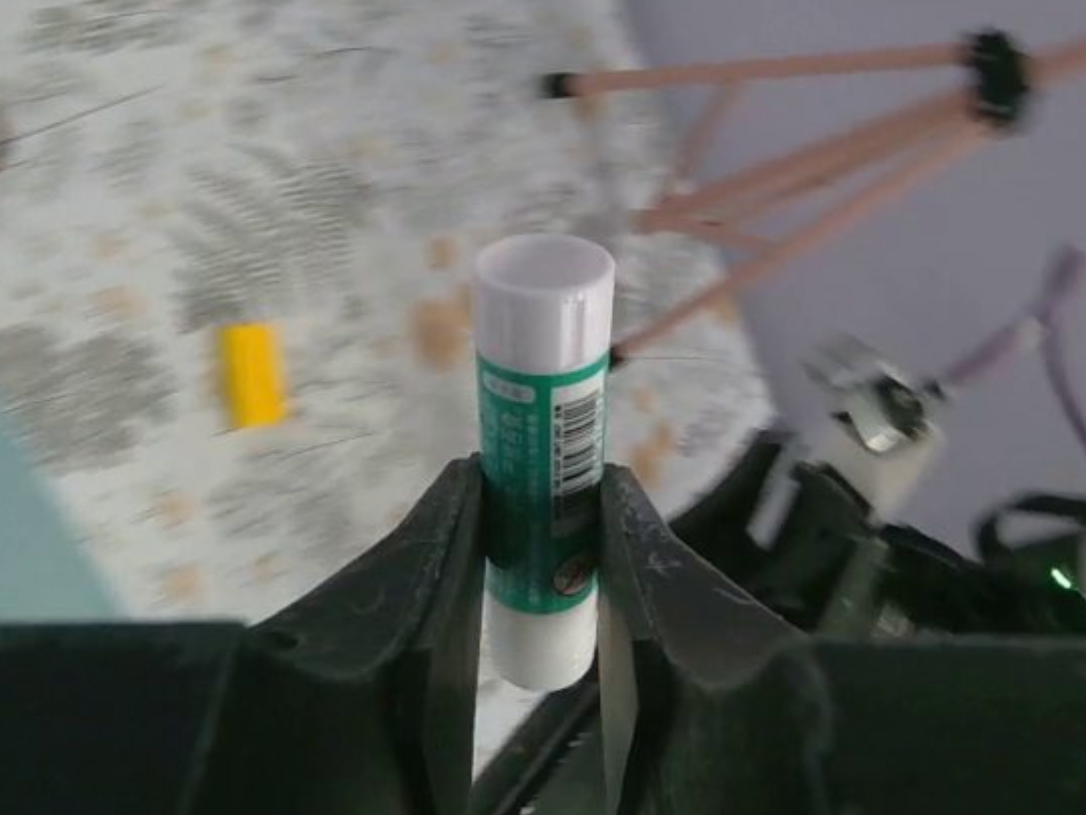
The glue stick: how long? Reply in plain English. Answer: The span of the glue stick along its longest direction is 0.067 metres.
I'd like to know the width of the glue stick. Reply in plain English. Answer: Edge to edge, the glue stick spans 0.018 metres.
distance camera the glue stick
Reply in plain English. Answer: The glue stick is at a depth of 0.116 metres.
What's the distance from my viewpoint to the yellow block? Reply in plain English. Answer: The yellow block appears at a camera distance of 0.427 metres.
